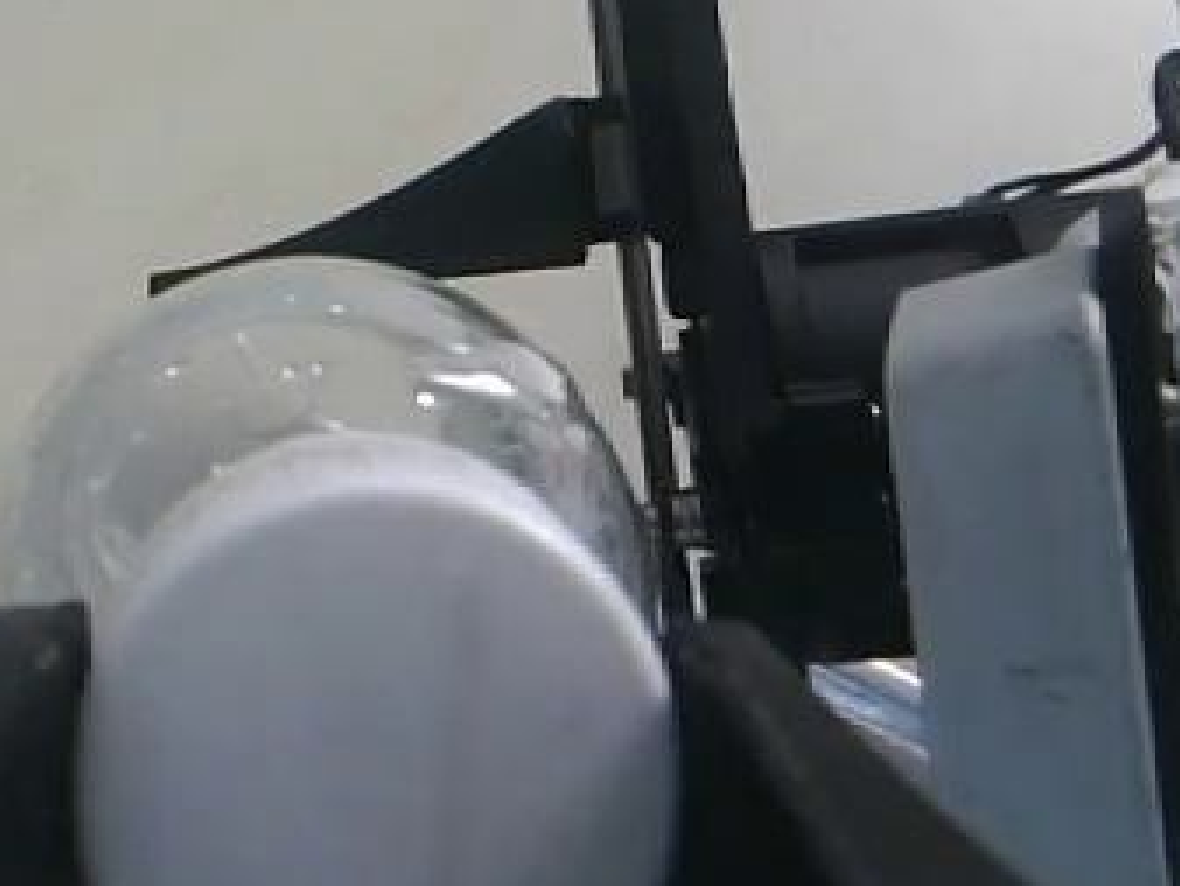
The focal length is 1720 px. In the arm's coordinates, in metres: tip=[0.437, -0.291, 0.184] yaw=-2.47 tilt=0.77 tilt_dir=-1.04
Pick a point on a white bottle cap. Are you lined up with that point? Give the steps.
White bottle cap: pixel (383, 719)
Spot straight below the gripper: (393, 743)
Gap right in the image: about -0.003 m
Gap up in the image: about -0.001 m
Image right, in the arm's axes = (cos(yaw), sin(yaw)) = (cos(-2.47), sin(-2.47)) = (-0.783, -0.622)
Image up, in the arm's axes = (-sin(yaw), cos(yaw)) = (0.622, -0.783)
Move = gap right * image right + gap up * image up = -0.003 * (-0.783, -0.622) + (-0.001) * (0.622, -0.783) = (0.002, 0.003) m
Target = tip + move = (0.437, -0.291) + (0.002, 0.003) = (0.439, -0.288) m
Distance to move = sqrt(0.002^2 + 0.003^2) = 0.004 m
Lined up (within 0.02 m)? 0.004 < 0.02, so yes
